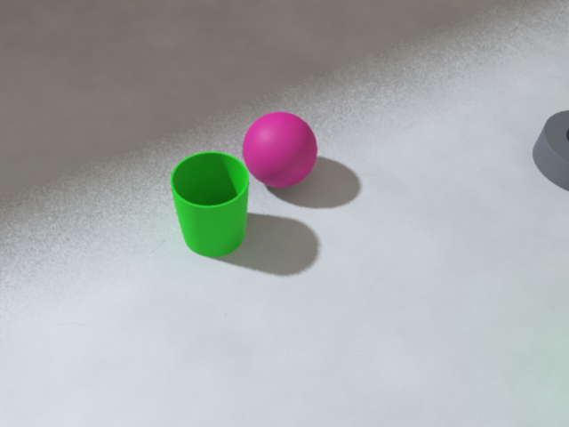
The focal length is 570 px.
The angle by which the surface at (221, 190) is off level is 86 degrees.
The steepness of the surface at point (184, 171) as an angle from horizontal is 88 degrees.
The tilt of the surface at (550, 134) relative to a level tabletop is 0 degrees.
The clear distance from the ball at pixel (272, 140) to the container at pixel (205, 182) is 1.6 centimetres.
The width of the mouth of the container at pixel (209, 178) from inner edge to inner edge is 3.6 centimetres.
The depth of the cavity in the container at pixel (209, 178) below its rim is 3.8 centimetres.
